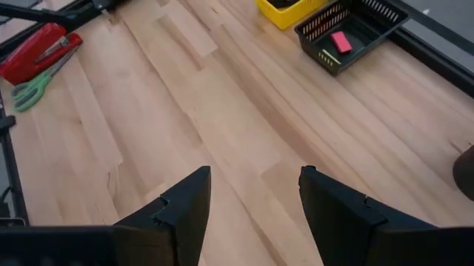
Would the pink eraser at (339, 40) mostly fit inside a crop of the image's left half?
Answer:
no
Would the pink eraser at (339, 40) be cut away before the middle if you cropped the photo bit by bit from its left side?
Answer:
no
